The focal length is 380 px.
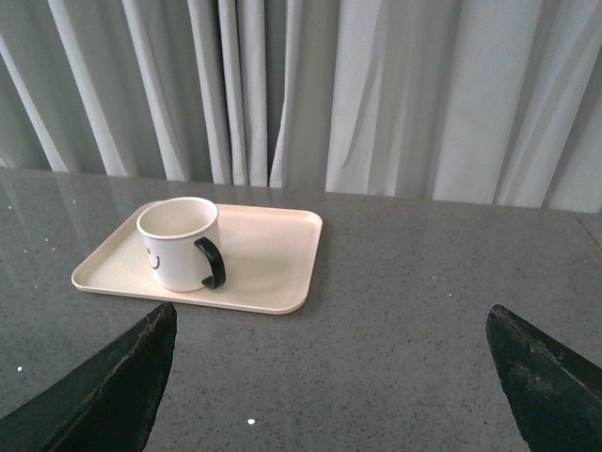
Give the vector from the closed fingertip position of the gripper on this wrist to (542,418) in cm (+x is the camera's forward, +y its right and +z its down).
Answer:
(-2.1, 4.4, 1.8)

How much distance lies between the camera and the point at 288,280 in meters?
0.480

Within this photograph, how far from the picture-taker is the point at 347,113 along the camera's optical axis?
589 mm

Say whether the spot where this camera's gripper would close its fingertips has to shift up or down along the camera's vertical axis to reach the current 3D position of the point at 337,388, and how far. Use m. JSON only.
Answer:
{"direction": "down", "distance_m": 0.125}

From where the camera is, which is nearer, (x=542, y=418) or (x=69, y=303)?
(x=542, y=418)

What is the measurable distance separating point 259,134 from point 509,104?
0.389 m

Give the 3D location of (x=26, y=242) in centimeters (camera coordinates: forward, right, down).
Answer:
(55.8, -41.3, 1.8)

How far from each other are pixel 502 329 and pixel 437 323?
0.347 meters

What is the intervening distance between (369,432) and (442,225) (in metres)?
0.368

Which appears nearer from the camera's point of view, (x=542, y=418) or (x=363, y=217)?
(x=542, y=418)

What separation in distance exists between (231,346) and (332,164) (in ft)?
1.238

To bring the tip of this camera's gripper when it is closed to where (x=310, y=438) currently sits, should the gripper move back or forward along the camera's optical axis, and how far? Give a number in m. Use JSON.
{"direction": "forward", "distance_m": 0.210}

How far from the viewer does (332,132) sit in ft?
2.044

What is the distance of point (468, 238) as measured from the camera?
0.558 meters

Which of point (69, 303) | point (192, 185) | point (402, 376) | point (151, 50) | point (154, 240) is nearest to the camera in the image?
point (402, 376)

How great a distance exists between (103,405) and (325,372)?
0.320 m

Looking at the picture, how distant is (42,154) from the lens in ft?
2.657

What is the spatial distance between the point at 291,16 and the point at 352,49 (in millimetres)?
99

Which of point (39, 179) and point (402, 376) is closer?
point (402, 376)

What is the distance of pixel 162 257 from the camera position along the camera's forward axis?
426 millimetres

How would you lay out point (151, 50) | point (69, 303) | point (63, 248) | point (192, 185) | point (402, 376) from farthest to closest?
point (192, 185)
point (151, 50)
point (63, 248)
point (69, 303)
point (402, 376)

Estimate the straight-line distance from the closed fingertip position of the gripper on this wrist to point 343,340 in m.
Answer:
0.313

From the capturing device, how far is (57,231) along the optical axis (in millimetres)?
586

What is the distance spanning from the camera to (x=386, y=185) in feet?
2.192

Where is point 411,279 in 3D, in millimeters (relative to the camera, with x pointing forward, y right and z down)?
(479, 141, 62)

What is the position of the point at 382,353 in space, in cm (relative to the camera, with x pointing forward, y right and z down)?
(38.2, 8.3, 12.6)

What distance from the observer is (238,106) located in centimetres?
63.0
